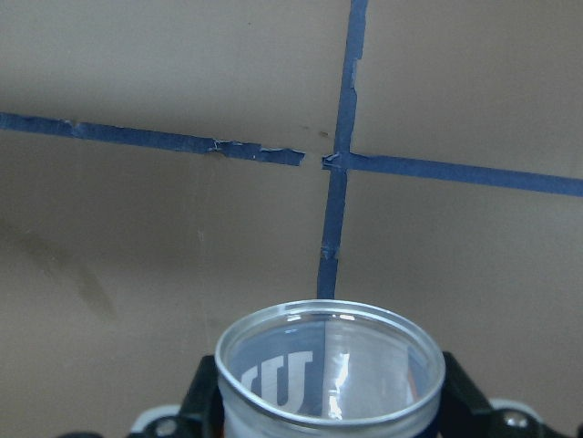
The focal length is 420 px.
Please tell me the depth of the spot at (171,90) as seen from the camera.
25.1cm.

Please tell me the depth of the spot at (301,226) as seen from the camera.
23.8cm.

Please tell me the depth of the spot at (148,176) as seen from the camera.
24.4cm.

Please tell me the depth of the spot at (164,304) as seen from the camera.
23.4cm.

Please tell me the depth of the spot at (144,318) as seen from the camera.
23.4cm.

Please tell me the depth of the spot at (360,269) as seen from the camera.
23.4cm.

